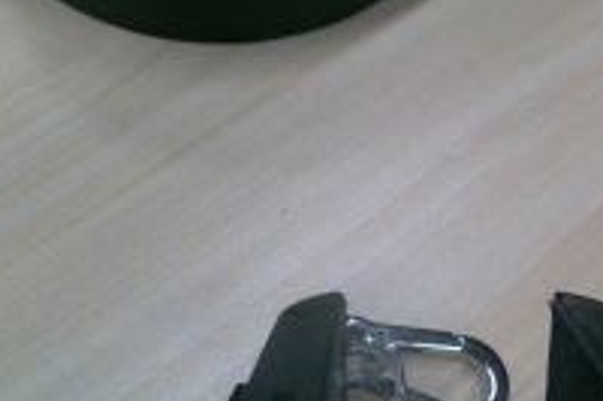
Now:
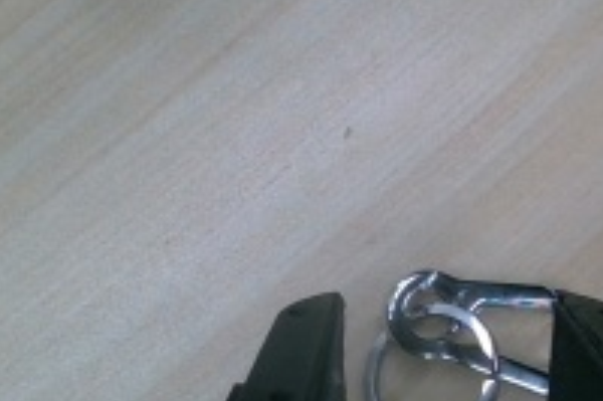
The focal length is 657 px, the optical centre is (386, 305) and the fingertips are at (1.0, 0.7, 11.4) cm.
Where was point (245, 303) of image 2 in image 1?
[186, 345]
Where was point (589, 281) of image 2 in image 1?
[494, 333]
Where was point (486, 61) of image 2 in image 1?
[402, 160]
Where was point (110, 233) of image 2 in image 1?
[73, 284]
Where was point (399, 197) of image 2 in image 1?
[327, 262]
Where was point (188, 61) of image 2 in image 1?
[155, 155]
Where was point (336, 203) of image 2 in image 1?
[271, 265]
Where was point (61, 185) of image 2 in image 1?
[36, 245]
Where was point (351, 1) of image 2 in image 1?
[292, 115]
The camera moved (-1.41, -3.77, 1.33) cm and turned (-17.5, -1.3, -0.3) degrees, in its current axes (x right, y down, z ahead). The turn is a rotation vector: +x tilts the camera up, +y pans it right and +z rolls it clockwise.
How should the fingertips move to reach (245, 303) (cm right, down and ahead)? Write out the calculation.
Same point in image 1: (186, 345)
Lens distortion: small
Corrected for the turn = (186, 345) rotated by (17.5, 1.3, 0.3) degrees = (197, 140)
Parallax in y = 140 - 303 = -163 px
Pixels from centre = 140 - 305 = -165 px
Depth = (focal length * move down - pixels from centre * move ahead) / parallax = (657 * (-3.77) - (-165) * 1.33) / (-163) = (-2476.89 - (-219.45)) / (-163) = -2257.44 / (-163) = 13.8 cm
Right of the camera = (x - centre x) * depth / focal length = (245 - 386) * 13.8 / 657 = -3.0 cm
Down from the camera = (y - centre y) * depth / focal length = (303 - 305) * 13.8 / 657 = 0.0 cm
From the fingertips = (right, down, depth) - fingertips = (-3.0, 0.0, 13.8) - (1.0, 0.7, 11.4) = (-4.0, -0.7, 2.4) cm
If I closed now, would that point be between the fingertips? no
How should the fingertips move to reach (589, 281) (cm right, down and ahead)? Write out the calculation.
Same point in image 1: (494, 333)
Lens distortion: small
Corrected for the turn = (494, 333) rotated by (17.5, 1.3, 0.3) degrees = (514, 129)
Parallax in y = 129 - 281 = -152 px
Pixels from centre = 129 - 305 = -176 px
Depth = (focal length * move down - pixels from centre * move ahead) / parallax = (657 * (-3.77) - (-176) * 1.33) / (-152) = (-2476.89 - (-234.08)) / (-152) = -2242.81 / (-152) = 14.8 cm
Right of the camera = (x - centre x) * depth / focal length = (589 - 386) * 14.8 / 657 = 4.6 cm
Down from the camera = (y - centre y) * depth / focal length = (281 - 305) * 14.8 / 657 = -0.5 cm
From the fingertips = (right, down, depth) - fingertips = (4.6, -0.5, 14.8) - (1.0, 0.7, 11.4) = (3.6, -1.2, 3.4) cm
If I closed now, would that point be between the fingertips? no
